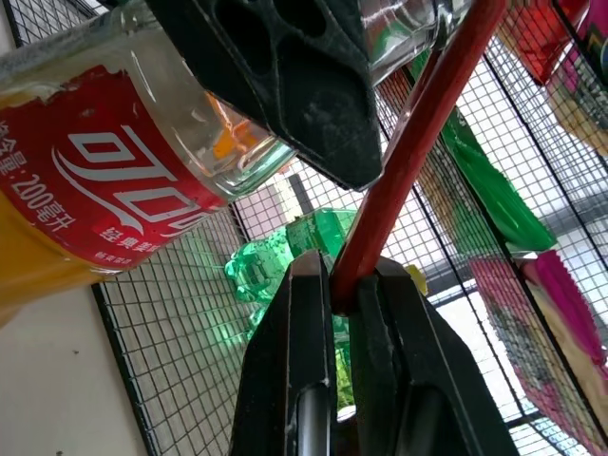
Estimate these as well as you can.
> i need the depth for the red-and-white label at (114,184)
~8.6 centimeters
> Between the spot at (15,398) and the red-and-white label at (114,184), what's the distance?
~10.6 centimeters
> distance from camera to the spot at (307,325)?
~6.8 centimeters
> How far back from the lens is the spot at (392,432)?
~6.2 centimeters
